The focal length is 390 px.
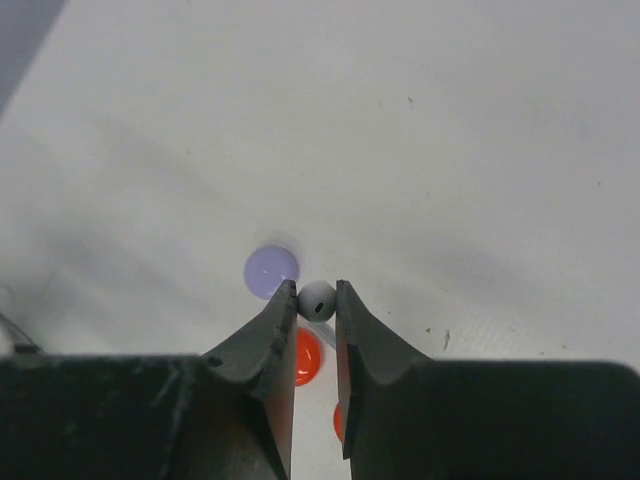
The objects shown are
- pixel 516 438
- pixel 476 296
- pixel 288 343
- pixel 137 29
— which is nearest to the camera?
pixel 516 438

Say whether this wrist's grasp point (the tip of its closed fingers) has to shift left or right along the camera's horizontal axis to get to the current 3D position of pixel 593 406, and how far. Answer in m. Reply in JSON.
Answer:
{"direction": "right", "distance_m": 0.024}

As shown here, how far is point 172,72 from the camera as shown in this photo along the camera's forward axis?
441mm

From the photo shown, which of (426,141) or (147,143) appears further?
(147,143)

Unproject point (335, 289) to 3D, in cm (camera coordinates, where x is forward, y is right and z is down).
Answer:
(14.6, 0.5, 1.7)

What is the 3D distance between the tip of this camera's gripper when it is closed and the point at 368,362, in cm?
7.7

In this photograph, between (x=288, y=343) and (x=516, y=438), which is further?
(x=288, y=343)

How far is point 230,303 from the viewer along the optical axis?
376mm

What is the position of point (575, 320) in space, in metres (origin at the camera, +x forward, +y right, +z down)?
(0.296, 0.195, 0.060)

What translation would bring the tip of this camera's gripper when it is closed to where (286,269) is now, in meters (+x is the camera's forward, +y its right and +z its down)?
(0.200, -0.030, 0.006)

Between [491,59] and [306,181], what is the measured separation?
0.655ft

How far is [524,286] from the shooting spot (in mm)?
310

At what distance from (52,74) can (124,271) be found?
291mm

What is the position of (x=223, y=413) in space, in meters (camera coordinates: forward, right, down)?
(0.044, -0.011, 0.019)

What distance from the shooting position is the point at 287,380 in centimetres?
8.6

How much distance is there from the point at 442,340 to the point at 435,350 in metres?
0.010

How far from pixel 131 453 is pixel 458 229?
33.0cm

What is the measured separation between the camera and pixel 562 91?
32.5 centimetres

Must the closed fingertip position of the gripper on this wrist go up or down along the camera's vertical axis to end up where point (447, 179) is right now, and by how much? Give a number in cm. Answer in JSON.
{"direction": "up", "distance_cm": 7.3}

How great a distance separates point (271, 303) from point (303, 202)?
0.860 ft

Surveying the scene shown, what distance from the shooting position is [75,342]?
41.9 centimetres

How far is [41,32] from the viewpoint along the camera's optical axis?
57.5 cm

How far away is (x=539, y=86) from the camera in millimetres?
331

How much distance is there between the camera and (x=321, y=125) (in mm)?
381

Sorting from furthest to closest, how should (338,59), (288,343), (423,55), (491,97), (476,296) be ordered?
(338,59), (423,55), (491,97), (476,296), (288,343)

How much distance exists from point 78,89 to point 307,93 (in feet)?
0.992
